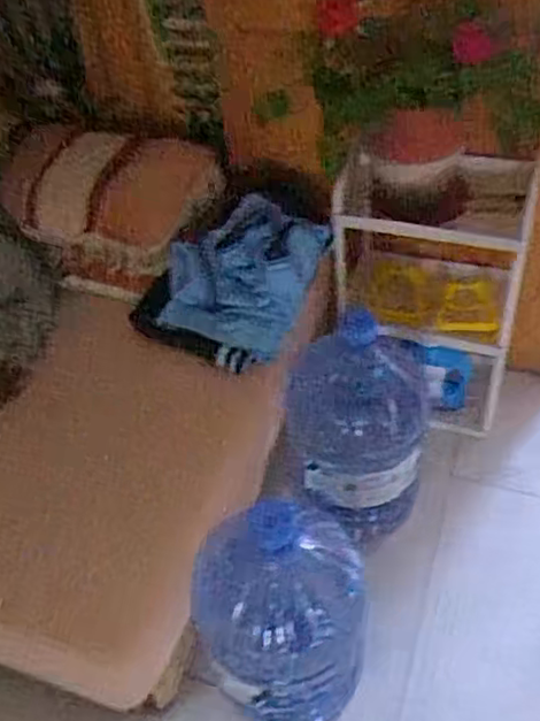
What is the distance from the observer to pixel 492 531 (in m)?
1.39

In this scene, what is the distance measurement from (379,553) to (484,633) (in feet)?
0.76

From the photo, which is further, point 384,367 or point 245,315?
point 384,367

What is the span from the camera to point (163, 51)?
4.162ft

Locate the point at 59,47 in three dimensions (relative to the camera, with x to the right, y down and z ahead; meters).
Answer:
(-0.360, -0.534, 1.276)

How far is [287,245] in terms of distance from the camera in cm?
124.6

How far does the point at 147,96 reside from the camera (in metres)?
1.33

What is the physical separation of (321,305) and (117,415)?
40.2cm

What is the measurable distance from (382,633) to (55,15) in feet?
3.93

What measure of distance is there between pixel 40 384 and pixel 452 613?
0.83 metres

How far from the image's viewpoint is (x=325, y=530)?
99.4 centimetres

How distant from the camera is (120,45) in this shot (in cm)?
127.1

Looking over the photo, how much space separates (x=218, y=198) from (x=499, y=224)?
18.68 inches

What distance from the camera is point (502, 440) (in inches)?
57.38

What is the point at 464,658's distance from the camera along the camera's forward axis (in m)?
1.32

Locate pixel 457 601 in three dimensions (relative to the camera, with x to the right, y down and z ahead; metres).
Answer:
(0.339, 0.435, 1.348)

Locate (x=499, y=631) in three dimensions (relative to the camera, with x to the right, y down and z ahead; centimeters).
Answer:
(40.9, 48.4, 133.4)

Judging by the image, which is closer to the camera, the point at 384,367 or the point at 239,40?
the point at 239,40

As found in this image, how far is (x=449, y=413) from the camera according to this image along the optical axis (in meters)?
1.47

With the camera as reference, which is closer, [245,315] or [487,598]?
[245,315]

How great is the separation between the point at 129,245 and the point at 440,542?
30.31 inches
